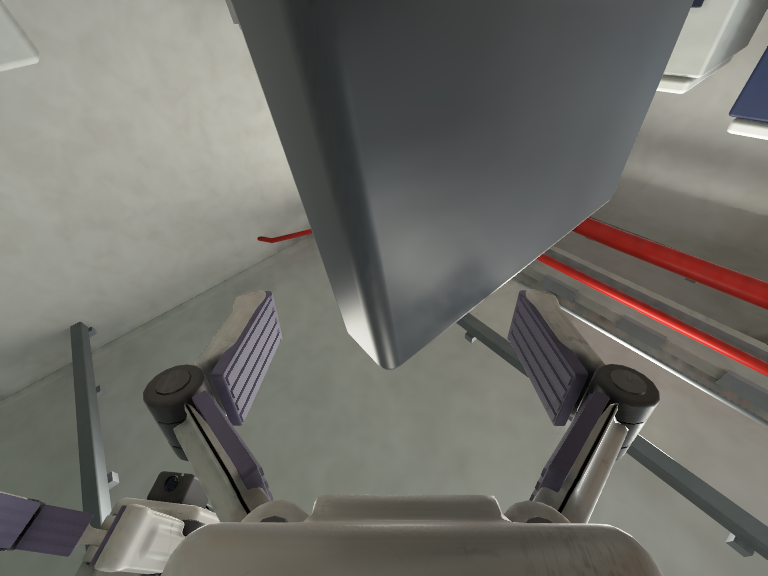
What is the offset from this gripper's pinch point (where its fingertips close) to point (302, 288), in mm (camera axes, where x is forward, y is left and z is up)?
(5802, 1479, 2)

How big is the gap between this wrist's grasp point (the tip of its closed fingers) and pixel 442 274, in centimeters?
7.1

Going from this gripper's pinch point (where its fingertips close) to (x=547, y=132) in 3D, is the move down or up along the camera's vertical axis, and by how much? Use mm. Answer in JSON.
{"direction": "up", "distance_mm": 41}

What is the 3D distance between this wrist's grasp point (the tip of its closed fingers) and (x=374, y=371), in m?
4.592

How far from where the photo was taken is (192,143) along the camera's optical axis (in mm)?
4912

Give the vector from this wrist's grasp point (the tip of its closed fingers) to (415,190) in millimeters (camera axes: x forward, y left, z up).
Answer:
(-87, 0, 25)

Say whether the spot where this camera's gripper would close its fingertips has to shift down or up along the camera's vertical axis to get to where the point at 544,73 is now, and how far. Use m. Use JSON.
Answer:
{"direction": "up", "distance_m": 0.046}

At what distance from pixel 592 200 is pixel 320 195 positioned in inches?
3.50

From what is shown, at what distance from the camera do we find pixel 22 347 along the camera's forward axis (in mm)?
4896

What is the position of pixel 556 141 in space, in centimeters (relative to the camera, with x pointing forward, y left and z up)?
(6.7, -3.5, 3.0)

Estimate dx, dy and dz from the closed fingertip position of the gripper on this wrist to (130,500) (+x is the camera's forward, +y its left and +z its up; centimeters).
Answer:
(11.5, 19.8, -15.2)

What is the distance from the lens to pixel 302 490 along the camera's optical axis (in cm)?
366.0

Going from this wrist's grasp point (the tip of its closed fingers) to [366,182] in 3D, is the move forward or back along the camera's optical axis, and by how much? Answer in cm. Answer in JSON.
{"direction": "back", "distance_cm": 9.3}

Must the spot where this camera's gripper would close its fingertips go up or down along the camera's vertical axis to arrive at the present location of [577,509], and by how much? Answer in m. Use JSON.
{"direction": "down", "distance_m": 0.036}

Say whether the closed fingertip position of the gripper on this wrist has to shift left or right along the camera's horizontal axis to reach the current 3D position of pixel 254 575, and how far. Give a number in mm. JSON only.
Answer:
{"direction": "left", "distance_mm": 22}

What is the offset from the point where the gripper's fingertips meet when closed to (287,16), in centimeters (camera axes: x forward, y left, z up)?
(-10.5, 1.4, 3.6)

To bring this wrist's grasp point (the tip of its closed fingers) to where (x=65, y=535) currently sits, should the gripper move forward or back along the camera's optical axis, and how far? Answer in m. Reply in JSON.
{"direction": "forward", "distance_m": 0.084}

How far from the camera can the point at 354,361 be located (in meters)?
4.732

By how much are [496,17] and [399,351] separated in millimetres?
58
